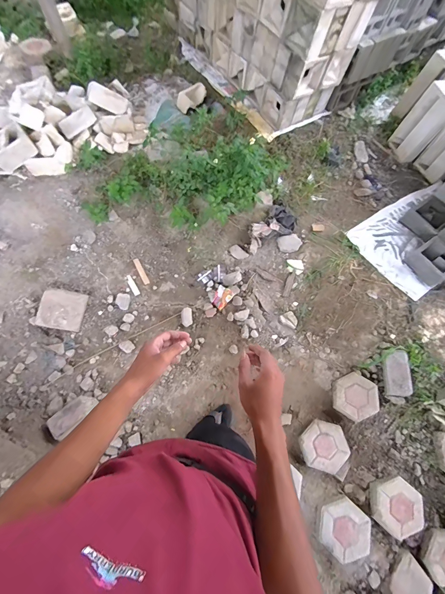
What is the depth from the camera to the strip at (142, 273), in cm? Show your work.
Edges: (134, 258), (147, 285)
Real size parallel to the image plane: about 16.9 cm
Size in pixels = sqrt((147 - 134)^2 + (285 - 258)^2) = 30 px
Focal length: about 280 px
Distance from the camera = focal length * real size / size in pixels = 280 * 16.9 / 30 = 157.7 cm
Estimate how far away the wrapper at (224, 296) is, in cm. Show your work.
Edges: (229, 288), (217, 309)
Real size parallel to the image plane: about 13.4 cm
Size in pixels = sqrt((229 - 217)^2 + (309 - 288)^2) = 24 px
Distance from the camera = focal length * real size / size in pixels = 280 * 13.4 / 24 = 156.3 cm
